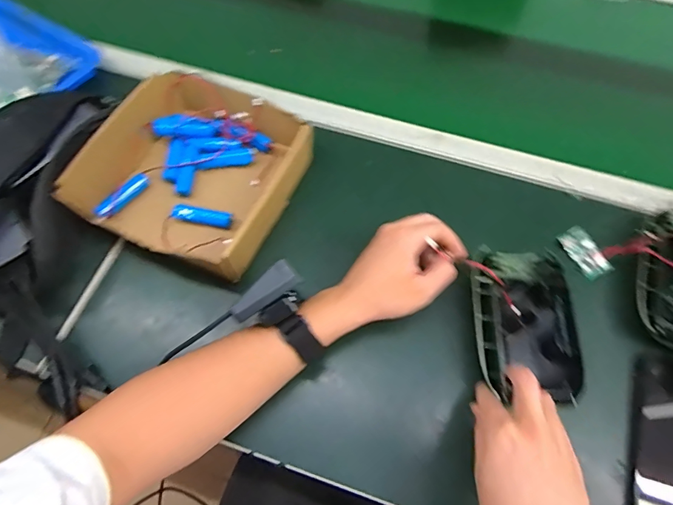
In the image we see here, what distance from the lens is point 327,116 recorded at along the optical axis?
58.4 cm

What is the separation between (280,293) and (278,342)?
0.145 feet

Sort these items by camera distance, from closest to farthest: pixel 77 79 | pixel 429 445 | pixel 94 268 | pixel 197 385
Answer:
1. pixel 197 385
2. pixel 429 445
3. pixel 94 268
4. pixel 77 79

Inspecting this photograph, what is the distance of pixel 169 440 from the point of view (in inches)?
13.80

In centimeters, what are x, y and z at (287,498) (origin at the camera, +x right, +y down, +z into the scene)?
(-5.9, 29.5, 50.7)

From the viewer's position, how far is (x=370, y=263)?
0.41 meters

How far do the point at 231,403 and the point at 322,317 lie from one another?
0.360 ft

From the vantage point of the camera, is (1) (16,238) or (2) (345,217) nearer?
(1) (16,238)

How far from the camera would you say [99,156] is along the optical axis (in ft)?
1.58

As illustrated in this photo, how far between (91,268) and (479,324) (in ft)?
1.39

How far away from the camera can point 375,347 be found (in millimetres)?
452

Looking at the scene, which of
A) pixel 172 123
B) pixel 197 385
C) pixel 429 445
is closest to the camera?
pixel 197 385

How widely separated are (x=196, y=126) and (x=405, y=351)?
374mm

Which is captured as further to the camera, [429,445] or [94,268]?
[94,268]

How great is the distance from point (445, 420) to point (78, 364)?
1.211 ft

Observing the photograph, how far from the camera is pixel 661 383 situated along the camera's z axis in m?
0.45

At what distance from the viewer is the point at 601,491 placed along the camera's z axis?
1.311ft

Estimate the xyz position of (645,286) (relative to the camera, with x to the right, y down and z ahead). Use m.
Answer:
(0.329, 0.036, 0.447)

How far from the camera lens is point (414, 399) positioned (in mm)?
437

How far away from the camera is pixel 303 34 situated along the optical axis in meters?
0.90

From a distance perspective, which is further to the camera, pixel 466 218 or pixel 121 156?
pixel 466 218

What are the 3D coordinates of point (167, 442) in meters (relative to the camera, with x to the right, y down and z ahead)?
(-0.140, 0.157, 0.349)

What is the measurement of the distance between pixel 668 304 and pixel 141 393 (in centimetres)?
51.6
